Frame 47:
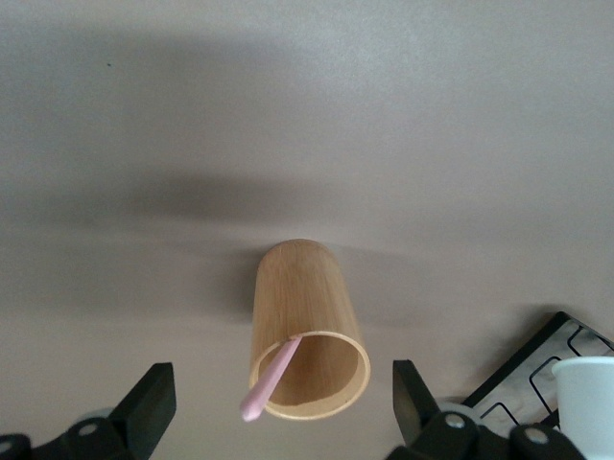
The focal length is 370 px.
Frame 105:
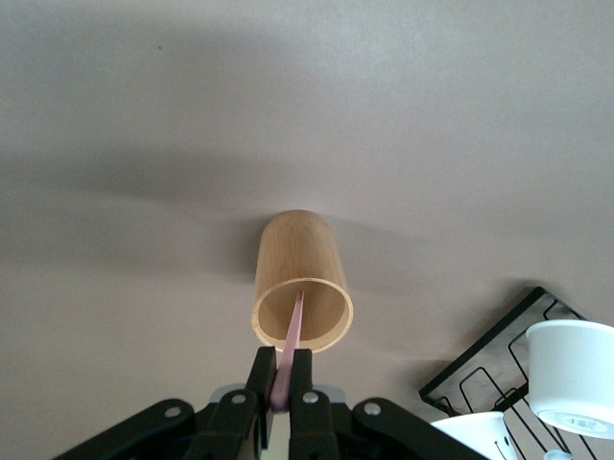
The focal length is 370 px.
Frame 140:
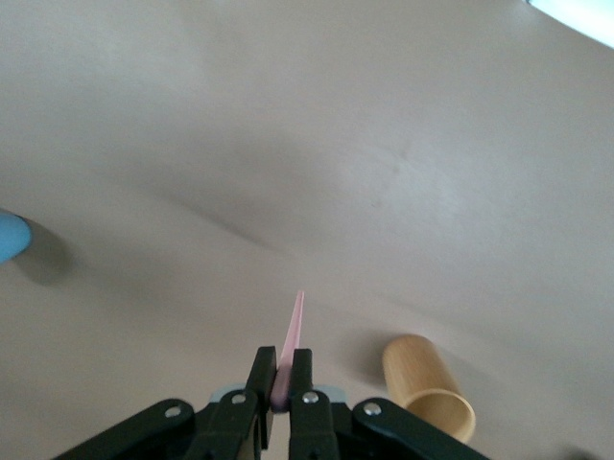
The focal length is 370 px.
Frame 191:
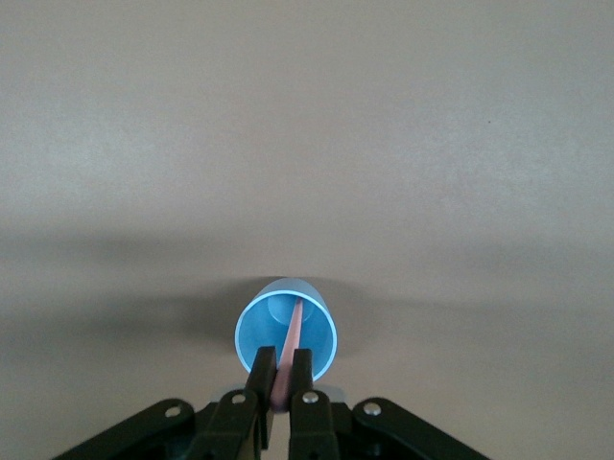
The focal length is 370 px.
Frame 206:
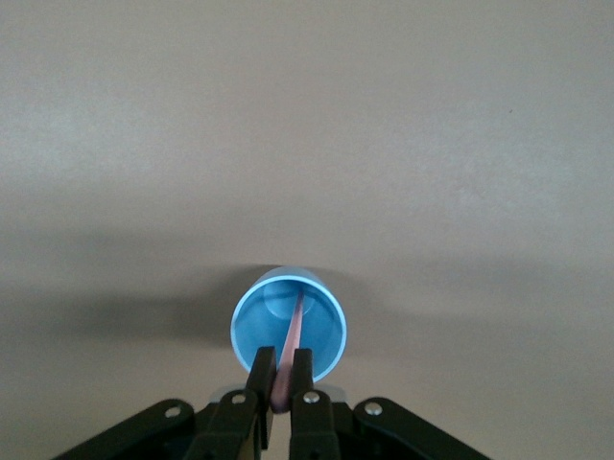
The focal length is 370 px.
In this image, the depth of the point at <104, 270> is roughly 0.34 m.
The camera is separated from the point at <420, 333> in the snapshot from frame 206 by 0.36 m.
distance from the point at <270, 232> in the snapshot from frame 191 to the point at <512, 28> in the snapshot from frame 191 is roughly 0.31 m
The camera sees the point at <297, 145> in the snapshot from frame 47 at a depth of 0.30 m.
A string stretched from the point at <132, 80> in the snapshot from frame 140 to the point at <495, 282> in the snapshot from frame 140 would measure 0.53 m.
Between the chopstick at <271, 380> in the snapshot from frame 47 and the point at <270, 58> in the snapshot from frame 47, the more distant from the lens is the point at <270, 58> in the snapshot from frame 47.
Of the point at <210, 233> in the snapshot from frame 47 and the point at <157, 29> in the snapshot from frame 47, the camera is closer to the point at <157, 29> in the snapshot from frame 47.
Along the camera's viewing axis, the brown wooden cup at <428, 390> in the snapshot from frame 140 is 0.39 m out.
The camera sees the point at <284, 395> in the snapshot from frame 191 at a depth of 0.14 m.
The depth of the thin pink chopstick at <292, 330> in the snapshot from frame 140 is 0.20 m.
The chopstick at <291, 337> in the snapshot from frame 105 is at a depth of 0.19 m.
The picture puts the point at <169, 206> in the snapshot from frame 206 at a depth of 0.34 m.
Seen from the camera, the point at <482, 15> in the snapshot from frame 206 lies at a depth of 0.34 m.
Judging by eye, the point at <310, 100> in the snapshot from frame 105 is 0.34 m from the camera.
